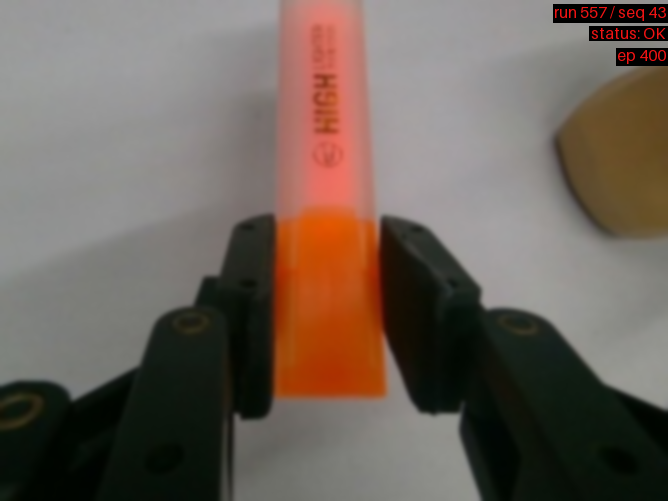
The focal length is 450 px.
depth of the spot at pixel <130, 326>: 0.13 m
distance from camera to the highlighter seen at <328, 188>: 0.10 m
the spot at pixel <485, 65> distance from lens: 0.20 m
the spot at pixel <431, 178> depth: 0.18 m
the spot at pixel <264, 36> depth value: 0.17 m
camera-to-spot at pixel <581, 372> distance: 0.07 m
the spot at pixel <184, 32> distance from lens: 0.16 m
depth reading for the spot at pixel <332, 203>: 0.10 m
